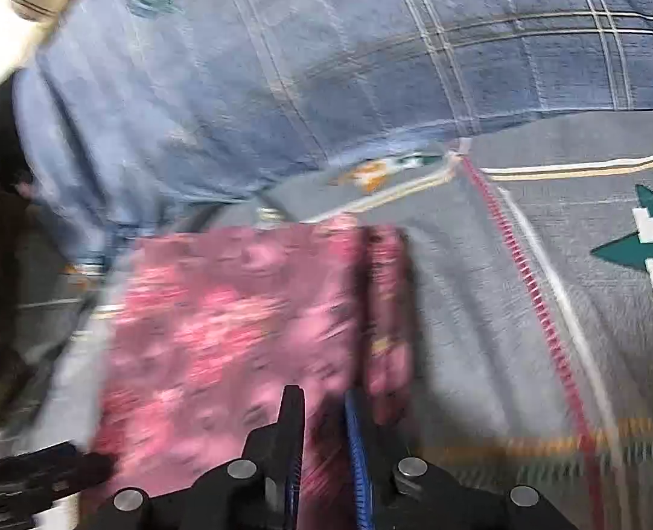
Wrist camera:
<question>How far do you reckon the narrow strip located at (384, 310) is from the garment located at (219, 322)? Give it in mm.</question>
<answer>84 mm.</answer>
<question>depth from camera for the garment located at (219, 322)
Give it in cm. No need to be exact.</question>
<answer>19 cm.</answer>
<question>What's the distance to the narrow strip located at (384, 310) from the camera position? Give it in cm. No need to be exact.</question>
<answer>16 cm.</answer>
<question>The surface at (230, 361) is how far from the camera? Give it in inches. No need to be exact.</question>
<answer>6 in.</answer>
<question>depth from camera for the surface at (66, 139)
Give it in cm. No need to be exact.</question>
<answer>47 cm.</answer>
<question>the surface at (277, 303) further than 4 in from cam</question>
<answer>Yes.</answer>
